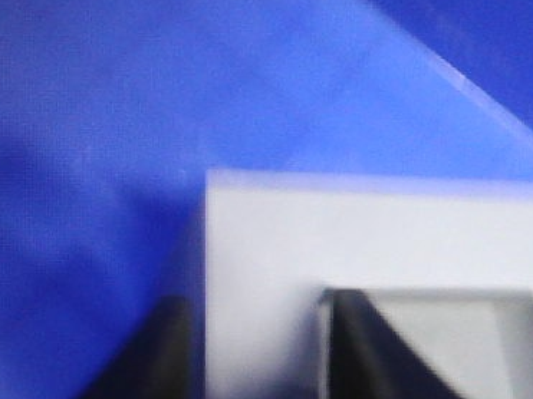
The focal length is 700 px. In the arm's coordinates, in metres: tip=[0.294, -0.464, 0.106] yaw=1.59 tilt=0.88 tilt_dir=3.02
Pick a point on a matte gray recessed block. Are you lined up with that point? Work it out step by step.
Matte gray recessed block: pixel (434, 323)
Spot straight below the gripper: (252, 350)
Error right in the picture ≈ 0.045 m
Error up in the picture ≈ 0.012 m
Picture right, in the arm's axes = (cos(yaw), sin(yaw)) = (cos(1.59), sin(1.59)) = (-0.019, 1.000)
Picture up, in the arm's axes = (-sin(yaw), cos(yaw)) = (-1.000, -0.019)
Move = error right · picture right + error up · picture up = 0.045 · (-0.019, 1.000) + 0.012 · (-1.000, -0.019) = (-0.013, 0.045) m
Goal = tip + move = (0.294, -0.464) + (-0.013, 0.045) = (0.281, -0.419) m
Distance to move = √((-0.013)² + 0.045²) = 0.047 m
Lined up (within 0.02 m)? 0.047 ≥ 0.02, so no
